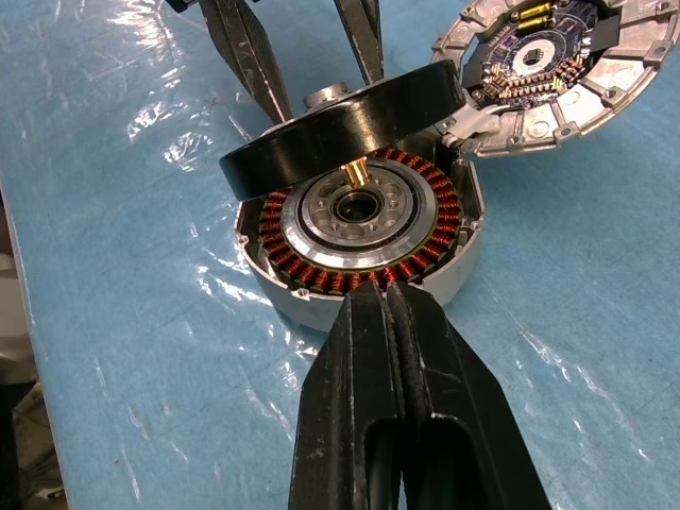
From this vantage point, how far off is point [122, 65]?
A. 900 millimeters
B. 541 millimeters
C. 325 millimeters
C.
From this vantage point, how far off is point [252, 145]?
A. 271 millimeters
B. 132 millimeters
B.
In this picture, how far from the camera is point [230, 116]?
A. 272 millimeters
B. 132 millimeters
C. 562 millimeters
A.
What's the length of the vector from point [230, 116] to point [558, 364]?
A. 233 millimeters
B. 147 millimeters
A.
